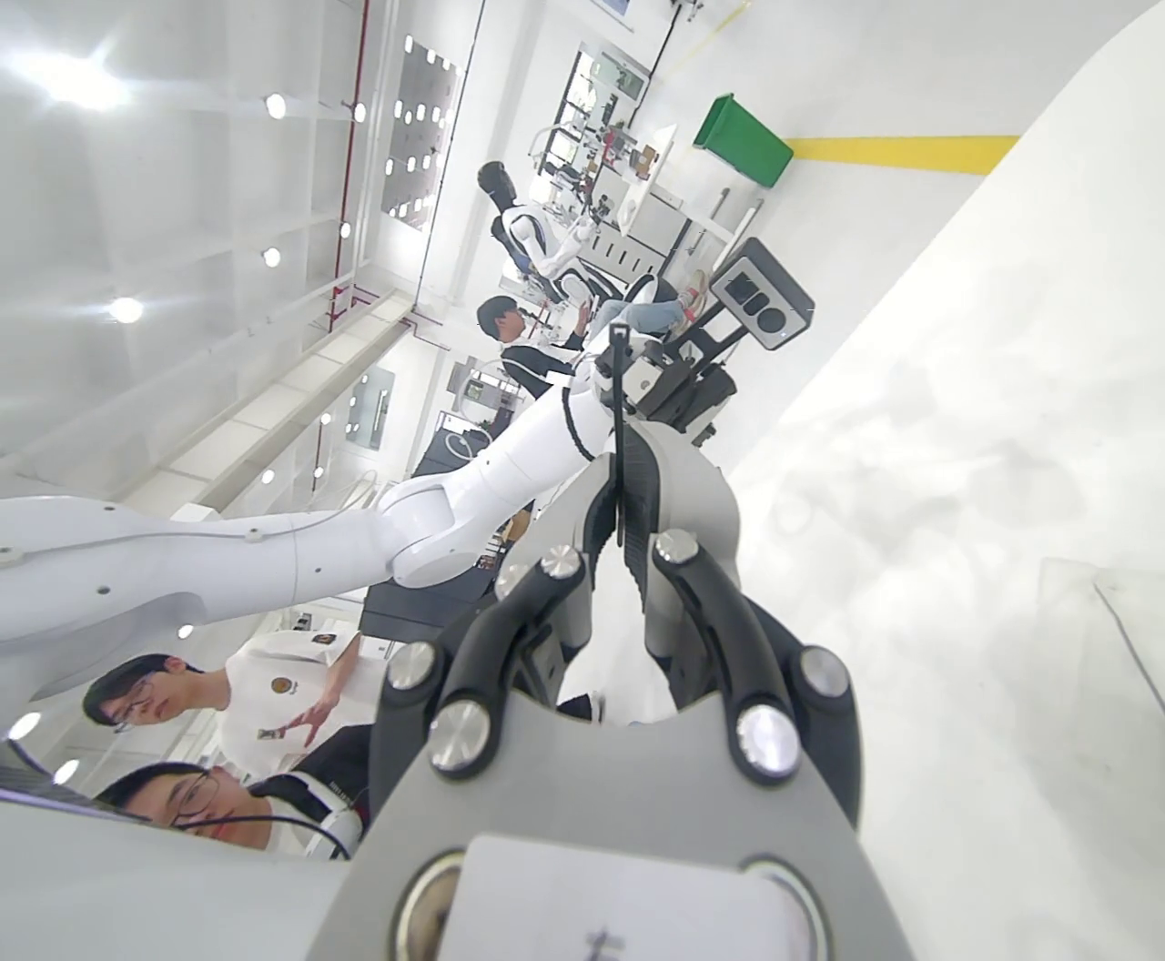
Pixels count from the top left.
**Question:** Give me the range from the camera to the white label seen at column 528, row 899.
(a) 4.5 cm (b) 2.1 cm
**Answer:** a

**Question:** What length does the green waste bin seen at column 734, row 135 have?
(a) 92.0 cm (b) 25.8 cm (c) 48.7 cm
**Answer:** c

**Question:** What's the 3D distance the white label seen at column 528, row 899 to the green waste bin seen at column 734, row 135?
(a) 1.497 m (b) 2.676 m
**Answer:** b

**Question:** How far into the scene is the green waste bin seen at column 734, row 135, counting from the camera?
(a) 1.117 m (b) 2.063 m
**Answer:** b

